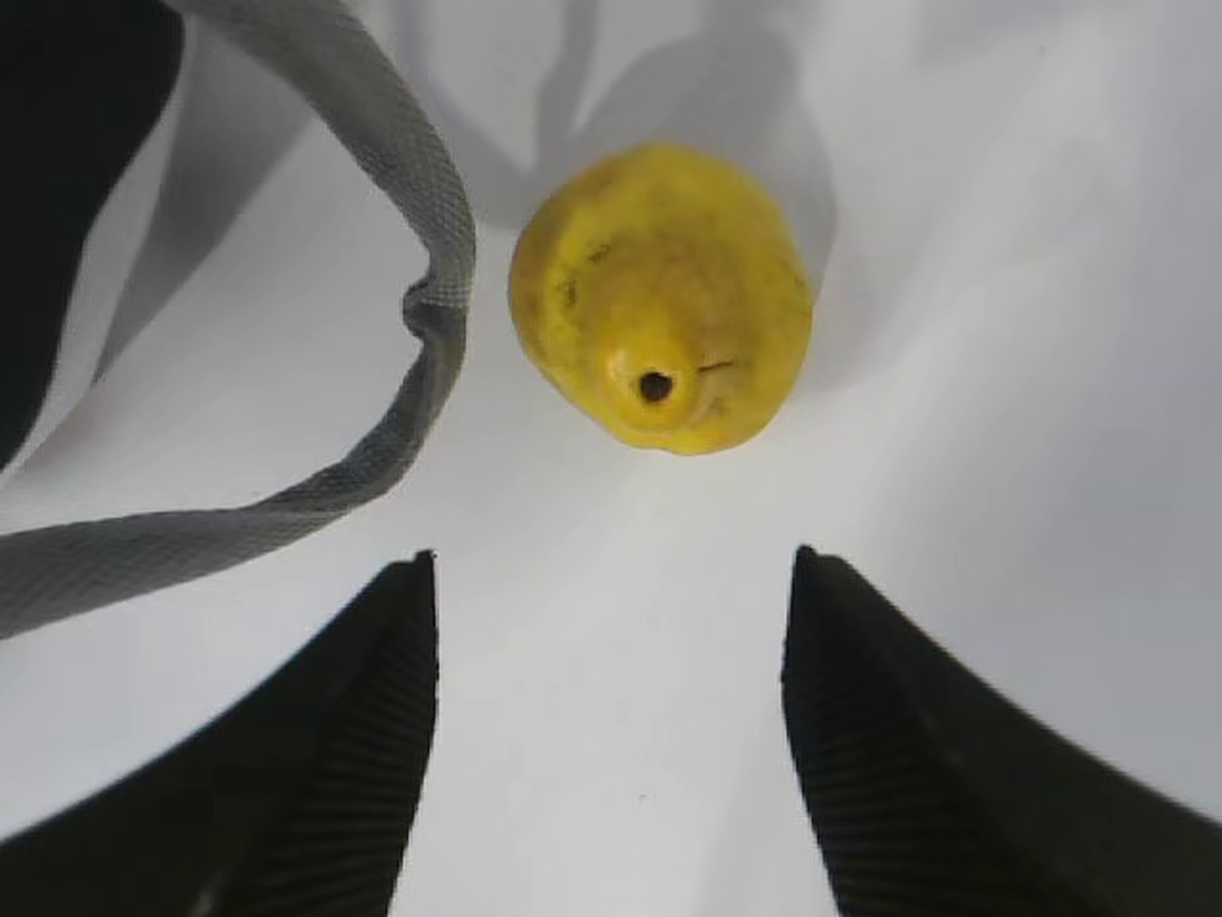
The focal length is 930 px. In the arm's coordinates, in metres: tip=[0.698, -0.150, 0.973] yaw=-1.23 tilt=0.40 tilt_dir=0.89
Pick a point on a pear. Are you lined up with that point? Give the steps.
Pear: at (663, 295)
Where the gripper would land: (708, 470)
Offset right in the picture ≈ -0.002 m
Offset up in the picture ≈ 0.045 m
Picture right, in the arm's axes = (cos(yaw), sin(yaw)) = (cos(-1.23), sin(-1.23)) = (0.334, -0.942)
Picture up, in the arm's axes = (-sin(yaw), cos(yaw)) = (0.942, 0.334)
Move = offset right × picture right + offset up × picture up = -0.002 × (0.334, -0.942) + 0.045 × (0.942, 0.334) = (0.042, 0.017) m
Target = tip + move = (0.698, -0.150) + (0.042, 0.017) = (0.740, -0.133) m
Length of the move = √(0.042² + 0.017²) = 0.045 m
Lined up (within 0.02 m)? 0.045 ≥ 0.02, so no
